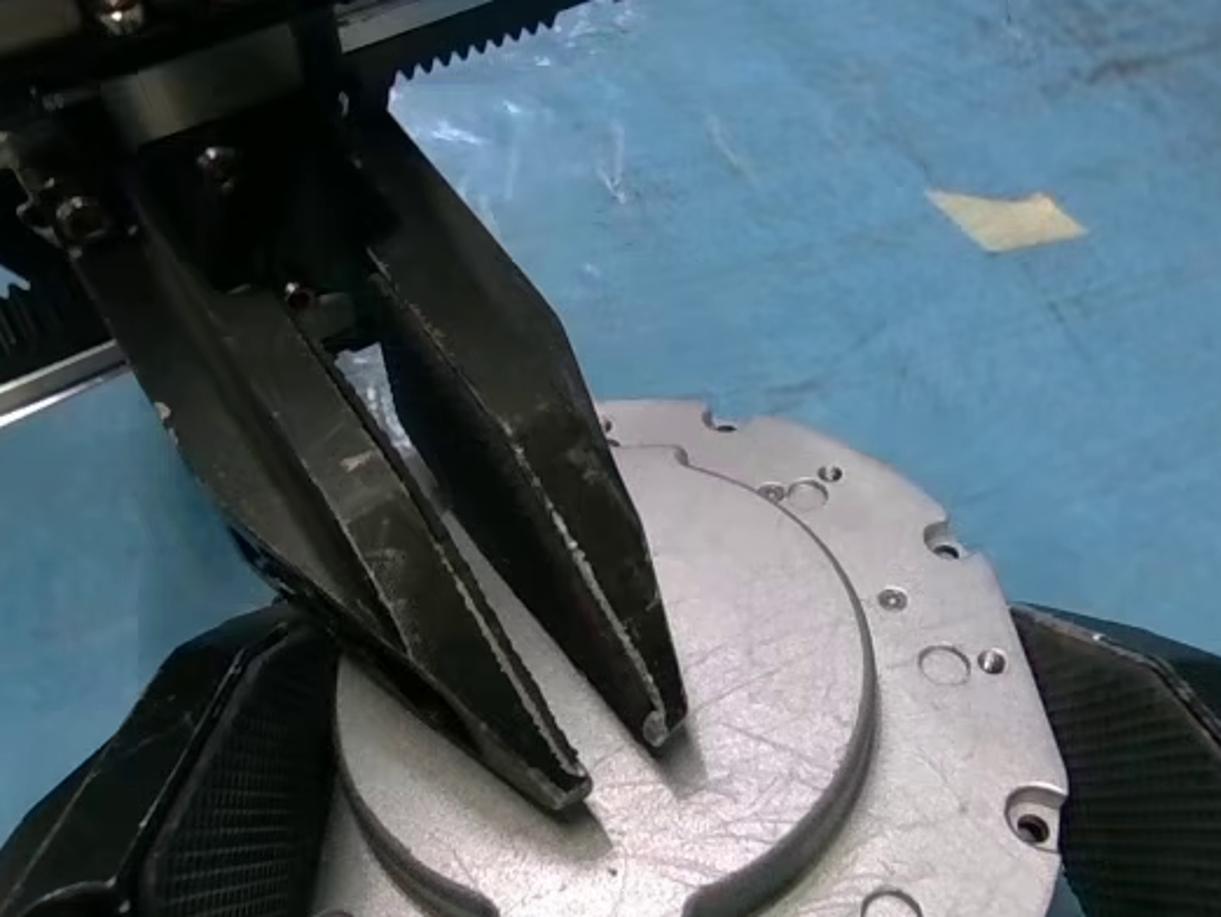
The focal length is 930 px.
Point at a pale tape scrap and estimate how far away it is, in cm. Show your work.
Location: (1004, 218)
Opposite edges: (947, 219), (1082, 225)
Apparent span = sqrt((1082 - 947)^2 + (225 - 219)^2) = 135 px
Actual span ≈ 3.0 cm
Distance = focal length * actual span / apparent span = 930 * 3.0 / 135 = 20.7 cm
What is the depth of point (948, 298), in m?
0.196
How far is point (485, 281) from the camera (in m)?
0.091
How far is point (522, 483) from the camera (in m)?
0.084
